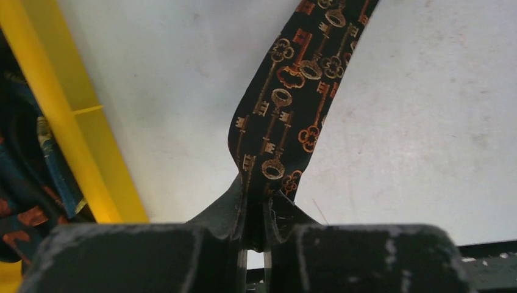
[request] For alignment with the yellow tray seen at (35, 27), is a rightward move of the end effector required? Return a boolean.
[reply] false
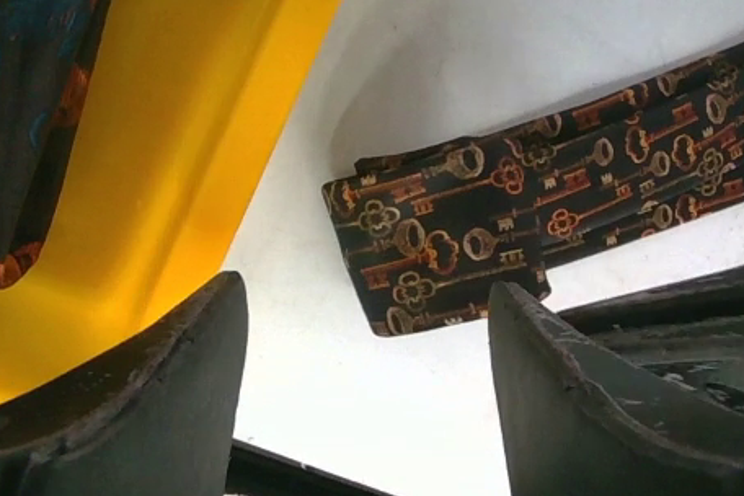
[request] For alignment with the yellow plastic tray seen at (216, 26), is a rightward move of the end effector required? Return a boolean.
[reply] false
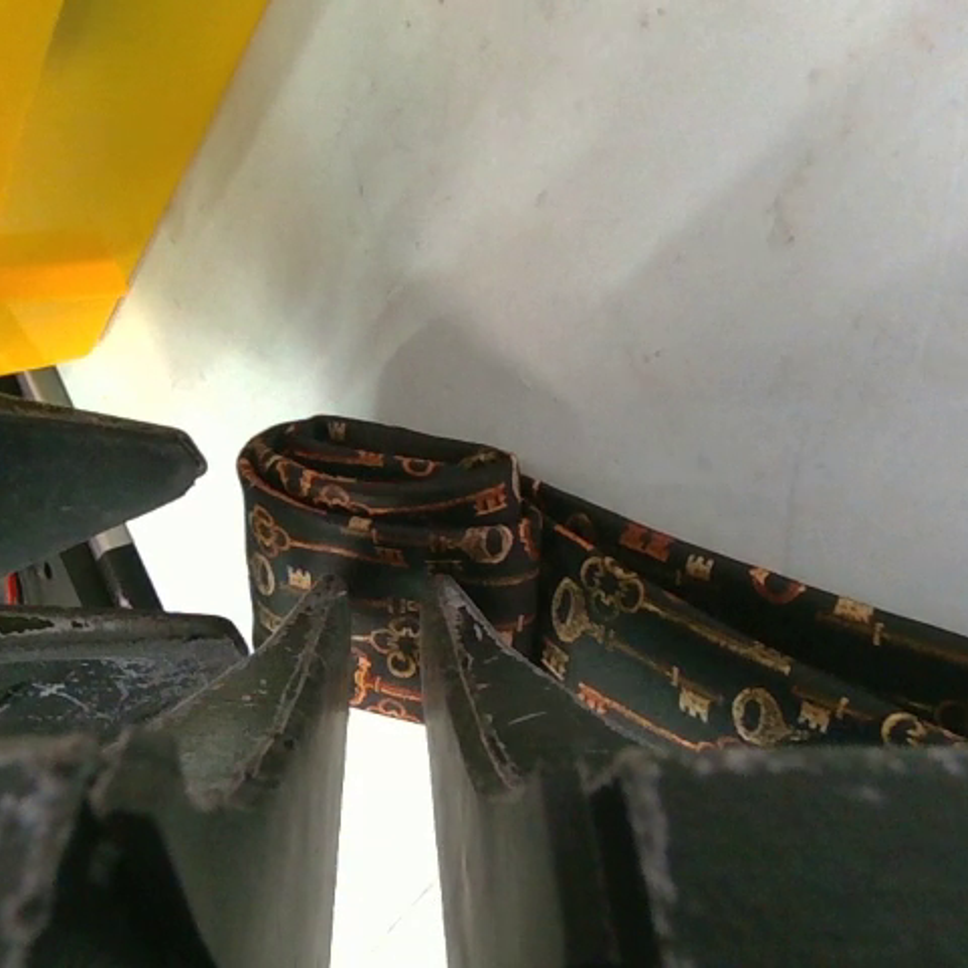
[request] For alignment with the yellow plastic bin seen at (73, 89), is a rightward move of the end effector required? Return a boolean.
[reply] false
